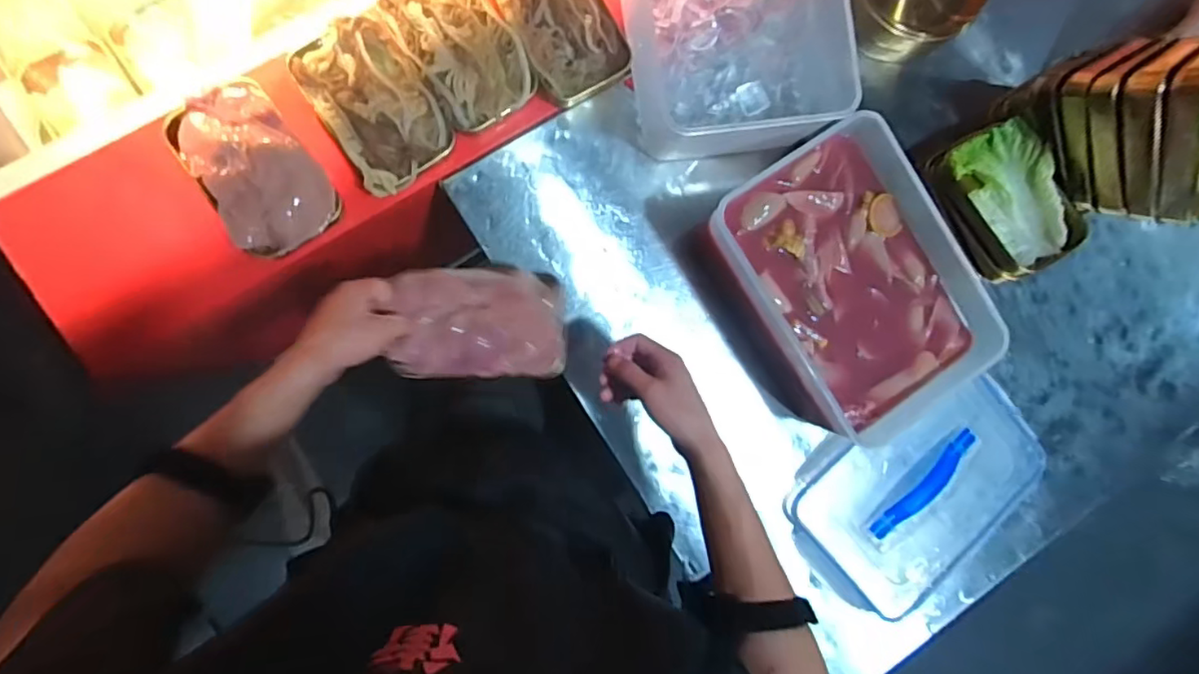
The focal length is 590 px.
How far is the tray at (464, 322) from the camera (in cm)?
59.2
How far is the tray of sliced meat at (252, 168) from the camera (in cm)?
60.3
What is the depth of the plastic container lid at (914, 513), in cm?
75.6
